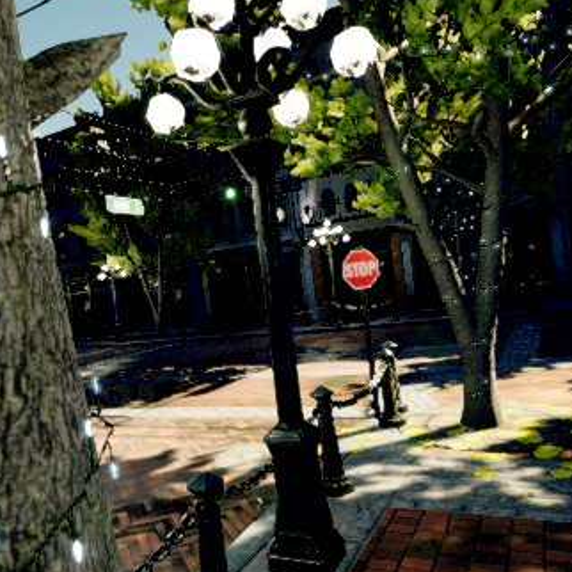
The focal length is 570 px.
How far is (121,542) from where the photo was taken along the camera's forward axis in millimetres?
4312

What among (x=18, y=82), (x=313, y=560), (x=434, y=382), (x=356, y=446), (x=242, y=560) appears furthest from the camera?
(x=434, y=382)

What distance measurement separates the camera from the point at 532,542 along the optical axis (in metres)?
3.66

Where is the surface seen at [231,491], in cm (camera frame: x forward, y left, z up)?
(309, 31, -115)

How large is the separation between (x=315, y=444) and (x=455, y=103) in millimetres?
5095

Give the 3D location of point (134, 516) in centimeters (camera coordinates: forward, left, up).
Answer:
(484, 137, -207)

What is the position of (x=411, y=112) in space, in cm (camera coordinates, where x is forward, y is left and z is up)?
(551, -110, 156)

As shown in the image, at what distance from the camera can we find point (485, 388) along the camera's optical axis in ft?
20.1

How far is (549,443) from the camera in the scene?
544cm

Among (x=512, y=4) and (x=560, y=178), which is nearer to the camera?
(x=512, y=4)

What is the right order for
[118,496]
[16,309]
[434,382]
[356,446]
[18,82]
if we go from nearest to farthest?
[16,309], [18,82], [118,496], [356,446], [434,382]

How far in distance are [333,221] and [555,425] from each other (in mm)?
17556

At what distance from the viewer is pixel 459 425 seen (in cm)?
629

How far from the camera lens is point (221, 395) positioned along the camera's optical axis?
10.2 m

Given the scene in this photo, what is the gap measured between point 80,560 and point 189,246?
71.7ft

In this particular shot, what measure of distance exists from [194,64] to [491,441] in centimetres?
450

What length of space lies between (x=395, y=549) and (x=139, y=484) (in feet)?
9.98

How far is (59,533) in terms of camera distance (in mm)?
734

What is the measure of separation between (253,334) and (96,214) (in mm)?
8179

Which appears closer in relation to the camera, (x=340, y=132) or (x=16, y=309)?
(x=16, y=309)

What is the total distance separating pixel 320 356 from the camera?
14.0 m

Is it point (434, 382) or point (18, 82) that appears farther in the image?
point (434, 382)

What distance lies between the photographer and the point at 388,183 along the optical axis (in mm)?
17525
